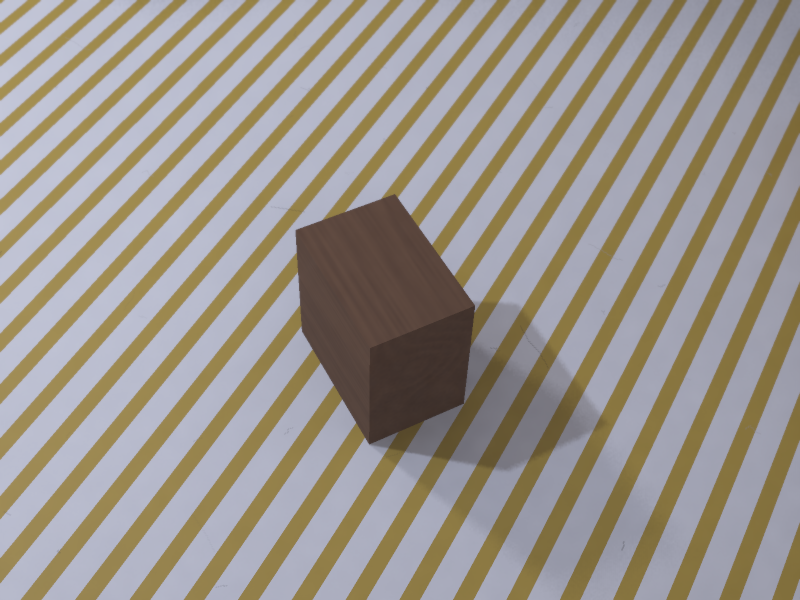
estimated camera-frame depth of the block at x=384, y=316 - 29 cm.
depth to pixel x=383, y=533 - 30 cm.
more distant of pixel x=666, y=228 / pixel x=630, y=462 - Pixel x=666, y=228.
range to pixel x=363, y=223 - 31 cm.
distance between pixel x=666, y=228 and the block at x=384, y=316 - 12 cm.
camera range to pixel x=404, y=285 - 29 cm.
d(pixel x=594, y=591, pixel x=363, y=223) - 11 cm.
